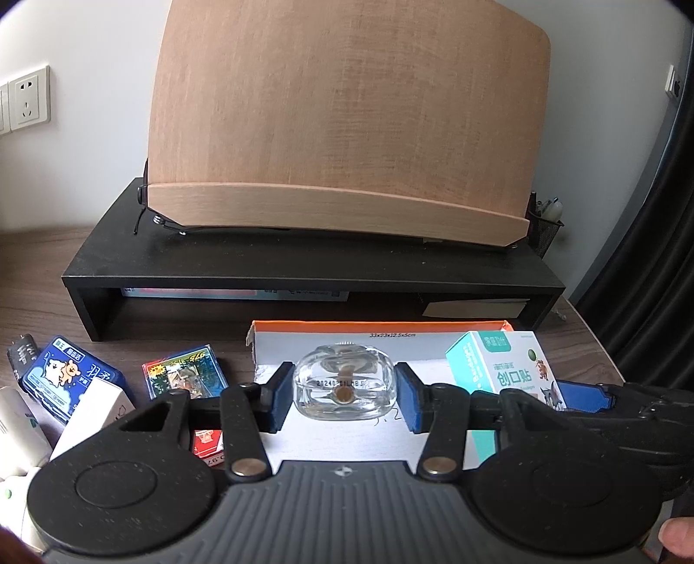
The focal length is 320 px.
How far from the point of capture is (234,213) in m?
0.243

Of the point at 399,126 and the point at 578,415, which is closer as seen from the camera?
the point at 578,415

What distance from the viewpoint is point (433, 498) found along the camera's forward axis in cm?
5.0

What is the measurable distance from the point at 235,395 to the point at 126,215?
258 mm

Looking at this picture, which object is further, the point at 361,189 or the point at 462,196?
the point at 462,196

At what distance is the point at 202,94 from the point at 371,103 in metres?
0.140

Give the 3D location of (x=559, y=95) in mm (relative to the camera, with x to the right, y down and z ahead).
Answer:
(345, -321, 355)

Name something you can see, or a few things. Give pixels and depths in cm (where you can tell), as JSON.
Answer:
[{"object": "wooden book stand", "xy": [347, 109], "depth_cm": 23.6}, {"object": "black desk riser", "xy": [304, 260], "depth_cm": 24.7}, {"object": "blue pack", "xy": [70, 378]}, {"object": "card pack", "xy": [187, 373], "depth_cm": 21.4}, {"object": "bandage box", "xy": [499, 369], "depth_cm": 17.4}, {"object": "clear glass bottle", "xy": [343, 391]}]

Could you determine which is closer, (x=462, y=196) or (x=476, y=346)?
(x=476, y=346)

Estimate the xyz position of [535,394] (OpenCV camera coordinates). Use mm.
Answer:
(119, 61, 170)

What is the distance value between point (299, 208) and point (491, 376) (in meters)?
0.190

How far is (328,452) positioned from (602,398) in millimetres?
190

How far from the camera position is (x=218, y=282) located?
21.9 cm

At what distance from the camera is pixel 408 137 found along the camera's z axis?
25.8 cm

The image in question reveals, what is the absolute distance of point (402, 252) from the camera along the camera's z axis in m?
0.281

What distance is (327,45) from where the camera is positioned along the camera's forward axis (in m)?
0.206

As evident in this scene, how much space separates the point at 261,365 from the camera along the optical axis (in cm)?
25.2

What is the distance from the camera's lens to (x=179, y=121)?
8.18 inches
